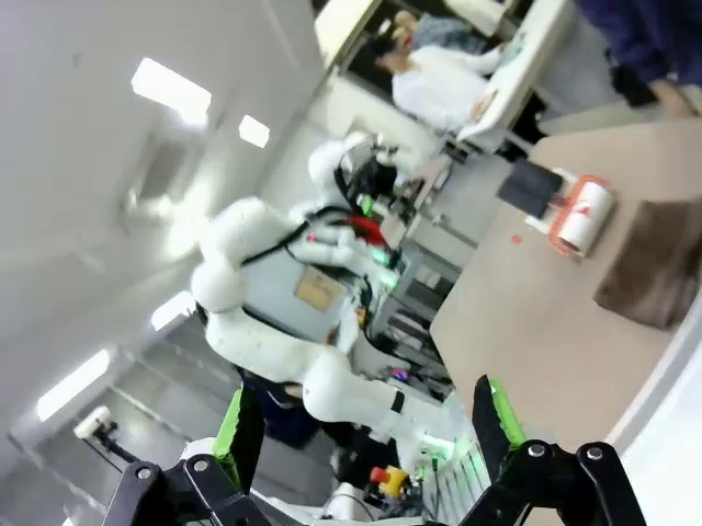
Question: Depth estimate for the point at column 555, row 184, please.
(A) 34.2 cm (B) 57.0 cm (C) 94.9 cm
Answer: B

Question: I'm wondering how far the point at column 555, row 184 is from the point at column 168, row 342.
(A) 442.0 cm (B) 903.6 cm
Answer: A

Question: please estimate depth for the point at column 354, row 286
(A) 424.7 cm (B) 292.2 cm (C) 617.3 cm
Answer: B

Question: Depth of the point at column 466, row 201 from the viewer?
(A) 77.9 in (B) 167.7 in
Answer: B

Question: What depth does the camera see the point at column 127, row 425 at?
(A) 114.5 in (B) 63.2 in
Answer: A

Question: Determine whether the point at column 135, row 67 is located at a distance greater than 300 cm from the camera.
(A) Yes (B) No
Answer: B

